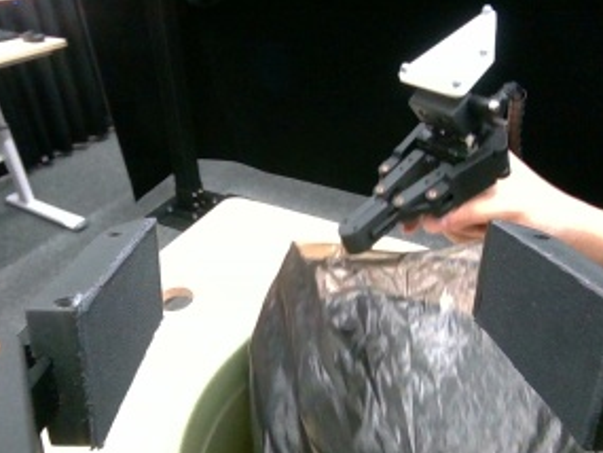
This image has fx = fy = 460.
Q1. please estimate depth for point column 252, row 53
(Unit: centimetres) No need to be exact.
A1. 144cm

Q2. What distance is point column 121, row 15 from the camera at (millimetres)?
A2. 1348mm

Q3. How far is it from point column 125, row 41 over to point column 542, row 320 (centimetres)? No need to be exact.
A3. 156cm

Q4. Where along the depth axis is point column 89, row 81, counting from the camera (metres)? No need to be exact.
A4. 2.38m

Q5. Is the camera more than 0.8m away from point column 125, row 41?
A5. Yes

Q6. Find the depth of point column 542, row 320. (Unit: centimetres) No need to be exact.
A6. 9cm

